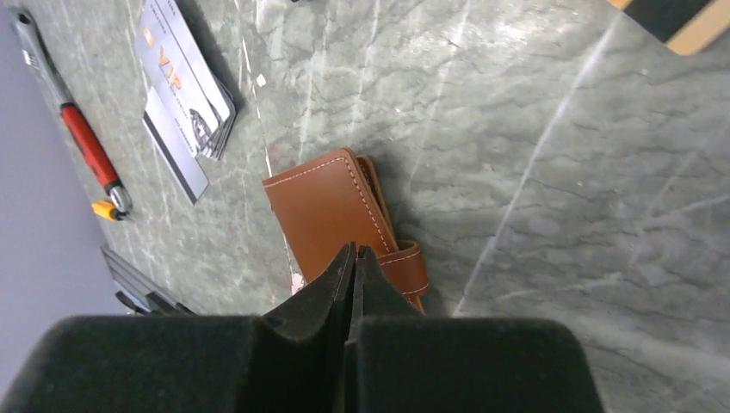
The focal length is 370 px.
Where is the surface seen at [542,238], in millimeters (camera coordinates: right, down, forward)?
(59, 12, 128)

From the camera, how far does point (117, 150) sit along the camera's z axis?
0.391 metres

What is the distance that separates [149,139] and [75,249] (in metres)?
0.421

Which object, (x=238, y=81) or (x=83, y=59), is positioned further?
(x=83, y=59)

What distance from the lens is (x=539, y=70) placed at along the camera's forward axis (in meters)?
0.109

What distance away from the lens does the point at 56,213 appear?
22.49 inches

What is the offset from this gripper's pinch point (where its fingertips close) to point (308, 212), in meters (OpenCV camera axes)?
(-0.023, -0.015, 0.024)

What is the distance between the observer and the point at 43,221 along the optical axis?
0.562m

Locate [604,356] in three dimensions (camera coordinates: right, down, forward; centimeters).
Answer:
(8.1, 5.3, 12.9)

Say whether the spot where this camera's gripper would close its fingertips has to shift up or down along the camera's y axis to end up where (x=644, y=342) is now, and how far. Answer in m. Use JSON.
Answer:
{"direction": "down", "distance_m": 0.026}

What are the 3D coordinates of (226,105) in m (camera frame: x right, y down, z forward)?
(-0.080, -0.055, 0.206)

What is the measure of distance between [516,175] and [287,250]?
16.1cm

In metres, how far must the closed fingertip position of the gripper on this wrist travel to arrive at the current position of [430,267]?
0.037

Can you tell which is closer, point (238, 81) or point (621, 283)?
point (621, 283)

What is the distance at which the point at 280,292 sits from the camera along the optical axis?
0.270 meters

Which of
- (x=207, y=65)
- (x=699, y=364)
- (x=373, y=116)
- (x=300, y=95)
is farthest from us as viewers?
(x=207, y=65)

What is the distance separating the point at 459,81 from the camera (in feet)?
0.414

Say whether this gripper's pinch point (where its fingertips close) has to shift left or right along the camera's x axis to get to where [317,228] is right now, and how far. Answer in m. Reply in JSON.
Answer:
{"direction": "left", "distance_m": 0.020}

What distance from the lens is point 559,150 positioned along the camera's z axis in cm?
11.4

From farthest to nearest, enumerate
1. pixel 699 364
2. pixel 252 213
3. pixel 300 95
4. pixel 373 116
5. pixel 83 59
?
pixel 83 59 > pixel 252 213 > pixel 300 95 > pixel 373 116 > pixel 699 364

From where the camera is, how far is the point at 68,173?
0.572m

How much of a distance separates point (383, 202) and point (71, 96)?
0.455 metres

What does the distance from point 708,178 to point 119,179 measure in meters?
0.500

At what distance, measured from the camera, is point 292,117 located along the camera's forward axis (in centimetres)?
18.9

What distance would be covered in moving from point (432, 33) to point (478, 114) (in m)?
0.031

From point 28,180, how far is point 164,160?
39.3 centimetres
